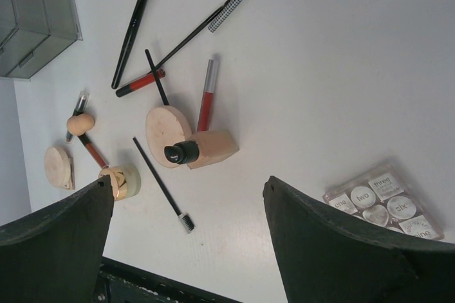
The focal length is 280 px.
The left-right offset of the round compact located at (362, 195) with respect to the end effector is 15.9 centimeters to the right.
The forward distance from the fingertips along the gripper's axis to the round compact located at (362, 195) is 4.5 centimeters.
